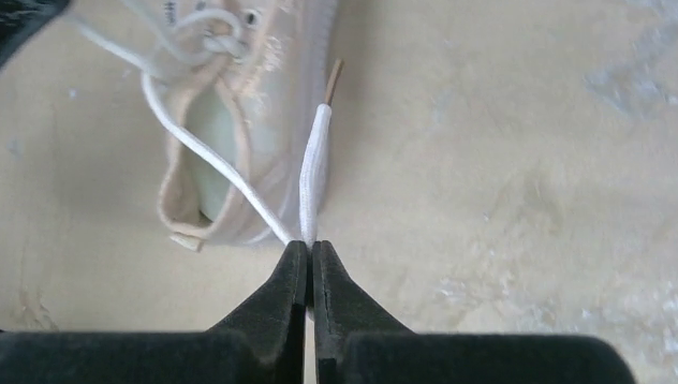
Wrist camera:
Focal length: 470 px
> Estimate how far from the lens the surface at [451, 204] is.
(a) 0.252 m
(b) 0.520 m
a
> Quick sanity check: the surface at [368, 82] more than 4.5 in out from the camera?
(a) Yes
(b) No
a
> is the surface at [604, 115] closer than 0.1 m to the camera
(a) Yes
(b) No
b
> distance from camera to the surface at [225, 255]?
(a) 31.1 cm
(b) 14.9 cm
a
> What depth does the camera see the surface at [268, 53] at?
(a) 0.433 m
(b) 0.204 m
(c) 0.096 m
b
